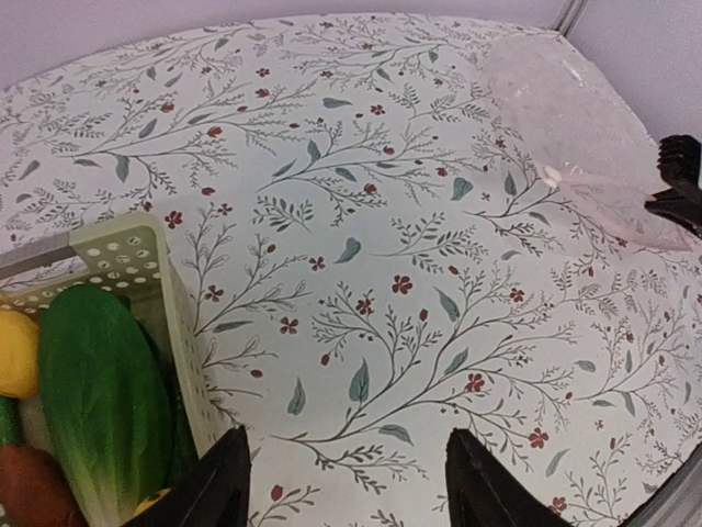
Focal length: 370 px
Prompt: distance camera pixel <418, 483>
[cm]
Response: Roughly 22.5 centimetres.

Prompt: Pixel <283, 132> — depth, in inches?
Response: Roughly 13.8 inches.

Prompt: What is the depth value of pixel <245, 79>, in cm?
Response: Roughly 38.2 centimetres.

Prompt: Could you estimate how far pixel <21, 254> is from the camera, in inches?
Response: Roughly 6.9 inches.

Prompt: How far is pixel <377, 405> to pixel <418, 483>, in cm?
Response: Roughly 6.4 centimetres.

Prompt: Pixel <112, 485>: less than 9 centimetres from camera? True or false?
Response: False.

